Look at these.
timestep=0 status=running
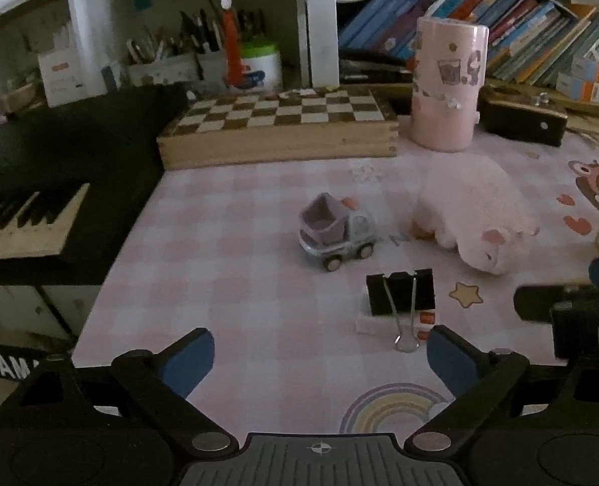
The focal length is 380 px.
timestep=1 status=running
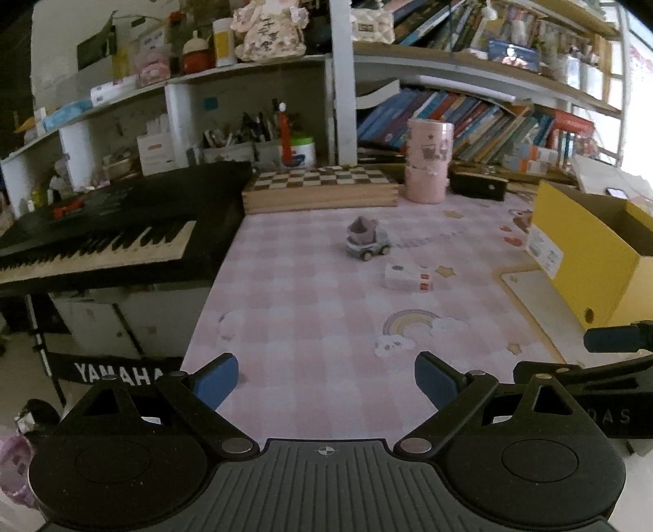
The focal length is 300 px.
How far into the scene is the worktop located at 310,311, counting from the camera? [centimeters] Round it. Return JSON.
{"estimate_cm": 32}
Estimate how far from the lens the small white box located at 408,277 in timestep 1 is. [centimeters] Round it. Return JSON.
{"estimate_cm": 34}
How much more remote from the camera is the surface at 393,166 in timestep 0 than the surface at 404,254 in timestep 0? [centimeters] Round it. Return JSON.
{"estimate_cm": 11}
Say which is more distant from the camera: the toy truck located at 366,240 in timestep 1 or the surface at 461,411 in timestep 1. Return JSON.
{"estimate": "toy truck located at 366,240 in timestep 1"}
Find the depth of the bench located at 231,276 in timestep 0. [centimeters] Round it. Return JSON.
{"estimate_cm": 29}
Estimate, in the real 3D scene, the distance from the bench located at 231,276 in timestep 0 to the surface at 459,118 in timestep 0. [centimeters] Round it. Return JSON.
{"estimate_cm": 32}
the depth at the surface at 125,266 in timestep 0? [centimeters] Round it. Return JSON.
{"estimate_cm": 31}
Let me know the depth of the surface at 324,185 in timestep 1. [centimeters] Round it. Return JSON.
{"estimate_cm": 52}
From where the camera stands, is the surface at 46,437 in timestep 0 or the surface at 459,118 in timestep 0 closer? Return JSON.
{"estimate": "surface at 46,437 in timestep 0"}
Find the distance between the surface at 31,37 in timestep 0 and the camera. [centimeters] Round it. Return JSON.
{"estimate_cm": 67}
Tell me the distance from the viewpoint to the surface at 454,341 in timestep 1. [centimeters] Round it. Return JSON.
{"estimate_cm": 27}
